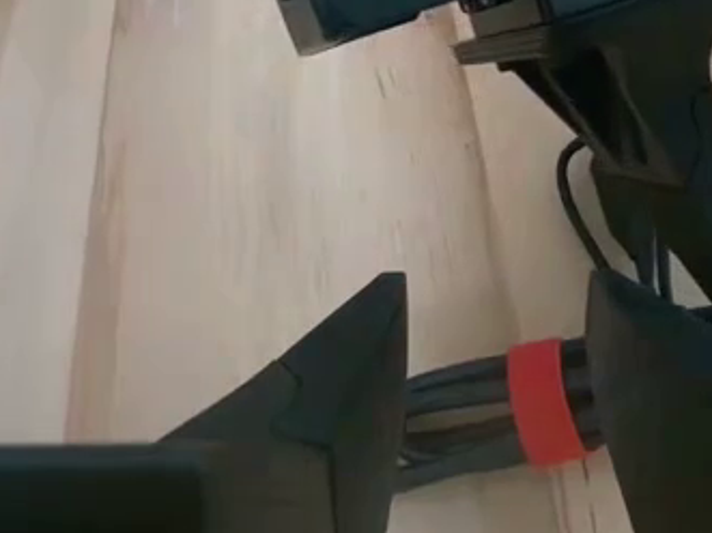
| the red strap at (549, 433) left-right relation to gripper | Right |
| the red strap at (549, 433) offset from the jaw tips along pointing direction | 0.036m |
